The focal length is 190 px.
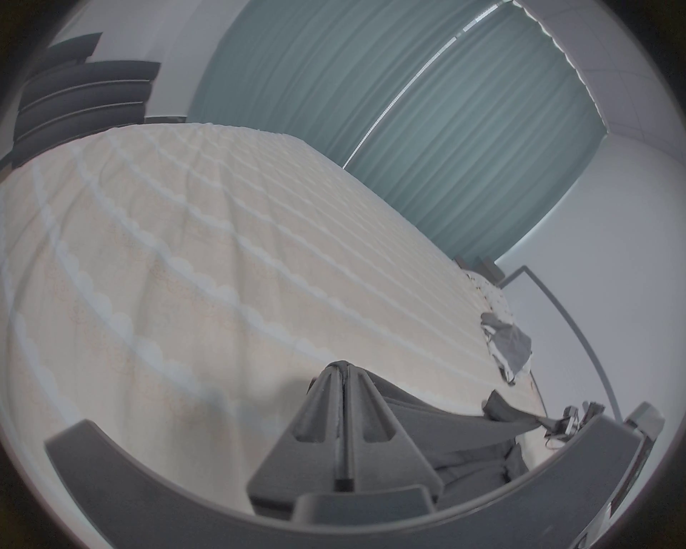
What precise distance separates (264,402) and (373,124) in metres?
1.506

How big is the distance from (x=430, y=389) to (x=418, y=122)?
57.68 inches

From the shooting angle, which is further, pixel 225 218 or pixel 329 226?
pixel 329 226

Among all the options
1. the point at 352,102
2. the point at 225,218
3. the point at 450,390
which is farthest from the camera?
the point at 352,102

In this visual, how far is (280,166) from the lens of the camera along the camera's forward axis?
463mm

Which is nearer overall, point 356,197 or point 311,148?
point 356,197

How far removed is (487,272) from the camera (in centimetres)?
140.3

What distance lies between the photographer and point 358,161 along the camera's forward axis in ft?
4.077

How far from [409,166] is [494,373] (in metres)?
1.319

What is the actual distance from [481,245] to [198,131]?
6.091ft

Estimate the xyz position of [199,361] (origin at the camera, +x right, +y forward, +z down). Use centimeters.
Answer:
(-10.6, 10.9, 6.4)

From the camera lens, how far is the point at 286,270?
227 mm

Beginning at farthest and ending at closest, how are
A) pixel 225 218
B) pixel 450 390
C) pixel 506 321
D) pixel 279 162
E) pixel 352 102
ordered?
pixel 352 102 > pixel 506 321 > pixel 279 162 > pixel 450 390 > pixel 225 218

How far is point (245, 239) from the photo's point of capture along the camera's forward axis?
0.215m

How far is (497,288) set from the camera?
47.73 inches

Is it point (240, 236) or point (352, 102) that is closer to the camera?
point (240, 236)

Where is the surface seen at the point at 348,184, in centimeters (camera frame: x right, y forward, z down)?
(2.9, 79.5, -40.7)

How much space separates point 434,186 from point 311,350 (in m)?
1.451

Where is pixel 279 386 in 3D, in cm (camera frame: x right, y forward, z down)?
(-5.2, 13.5, 9.3)

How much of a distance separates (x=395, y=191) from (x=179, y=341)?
148.4 centimetres

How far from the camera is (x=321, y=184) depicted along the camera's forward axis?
55.3 cm

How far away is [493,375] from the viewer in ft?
1.381

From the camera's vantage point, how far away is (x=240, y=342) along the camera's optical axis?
140 millimetres
